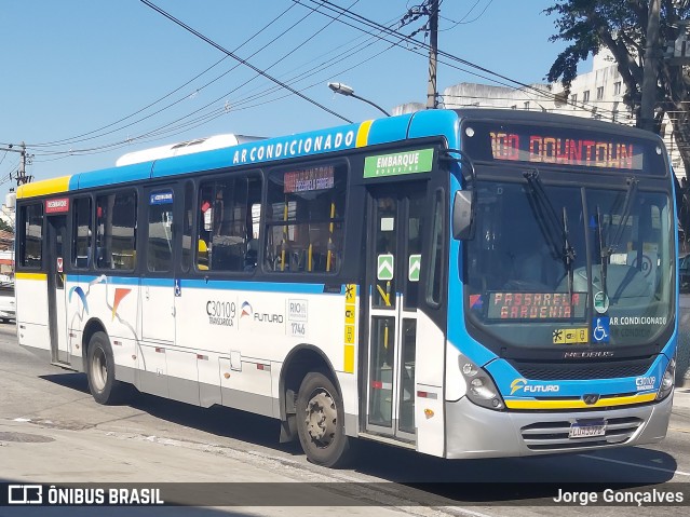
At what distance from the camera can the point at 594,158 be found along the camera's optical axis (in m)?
9.37

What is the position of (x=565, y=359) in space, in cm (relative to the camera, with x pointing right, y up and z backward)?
(191, -88, -879)

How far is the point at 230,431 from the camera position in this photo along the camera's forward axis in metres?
13.4

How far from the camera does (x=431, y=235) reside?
9.00 metres

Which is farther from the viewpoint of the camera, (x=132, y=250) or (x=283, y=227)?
(x=132, y=250)

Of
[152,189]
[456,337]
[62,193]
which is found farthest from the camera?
[62,193]

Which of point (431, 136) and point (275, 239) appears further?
point (275, 239)

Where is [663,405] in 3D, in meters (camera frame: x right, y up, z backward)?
(2.97, -1.37, -9.45)

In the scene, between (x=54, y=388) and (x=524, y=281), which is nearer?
(x=524, y=281)

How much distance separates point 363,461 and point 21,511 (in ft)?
15.0

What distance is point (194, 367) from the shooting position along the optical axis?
12.8 meters

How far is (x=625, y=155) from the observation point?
9585 mm

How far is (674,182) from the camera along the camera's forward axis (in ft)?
32.4

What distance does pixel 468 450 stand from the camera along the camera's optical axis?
855cm

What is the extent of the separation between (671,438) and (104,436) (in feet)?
23.5

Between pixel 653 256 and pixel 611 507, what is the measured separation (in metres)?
2.36

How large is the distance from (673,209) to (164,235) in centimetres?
673

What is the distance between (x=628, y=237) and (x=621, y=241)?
0.41ft

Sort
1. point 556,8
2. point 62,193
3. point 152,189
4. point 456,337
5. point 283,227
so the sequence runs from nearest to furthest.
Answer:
point 456,337, point 283,227, point 152,189, point 62,193, point 556,8

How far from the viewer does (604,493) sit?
9.36 m

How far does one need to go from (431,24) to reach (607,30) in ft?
33.0

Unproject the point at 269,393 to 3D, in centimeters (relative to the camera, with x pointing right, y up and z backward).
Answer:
(-84, -150, -1125)

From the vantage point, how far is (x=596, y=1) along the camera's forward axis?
34.7 m
